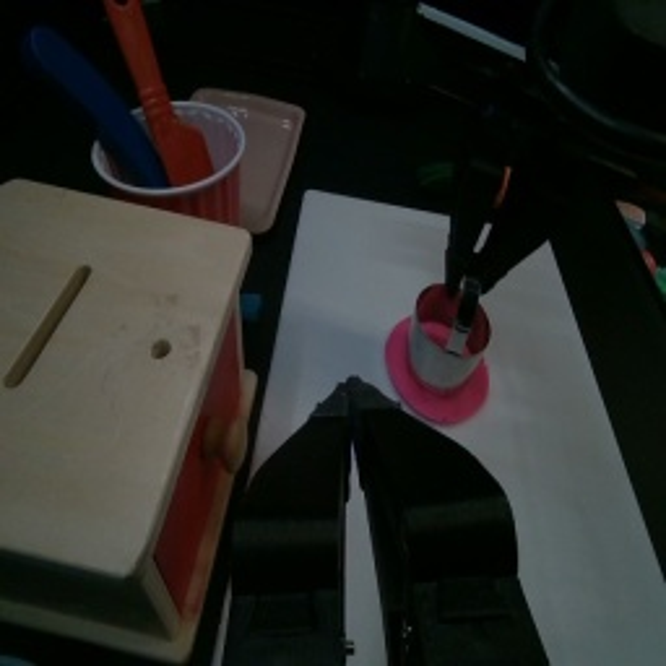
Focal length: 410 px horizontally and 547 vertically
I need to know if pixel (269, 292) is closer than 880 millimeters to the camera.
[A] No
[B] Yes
B
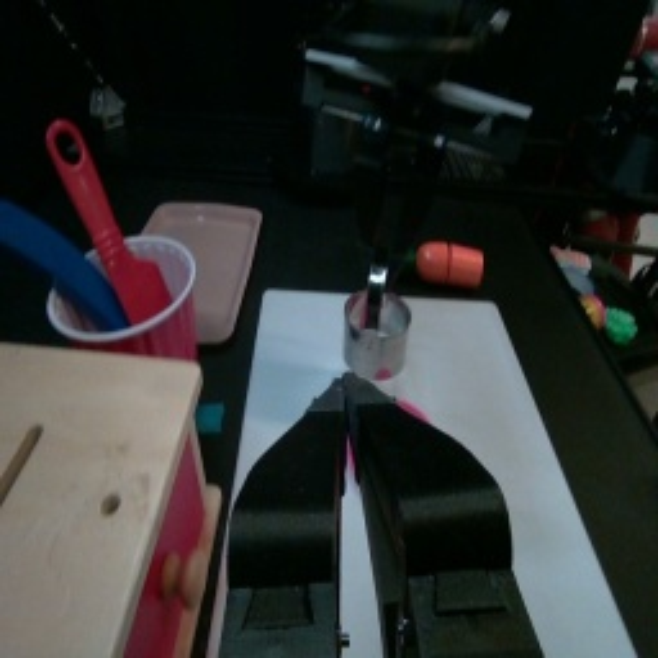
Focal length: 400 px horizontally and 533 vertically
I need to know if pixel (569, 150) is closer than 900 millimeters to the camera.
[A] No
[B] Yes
B
